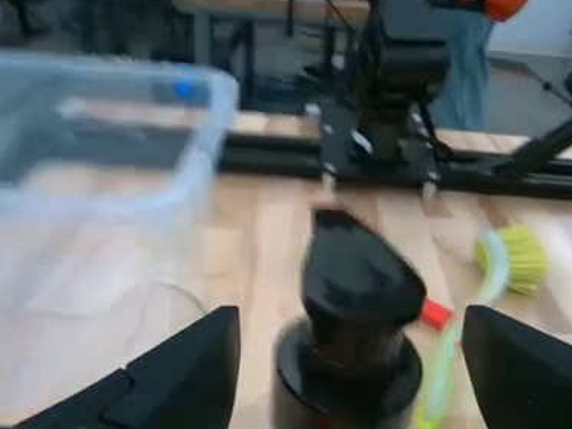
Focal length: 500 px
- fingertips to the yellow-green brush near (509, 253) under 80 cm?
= yes
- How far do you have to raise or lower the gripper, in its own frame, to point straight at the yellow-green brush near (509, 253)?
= down 8.6 cm
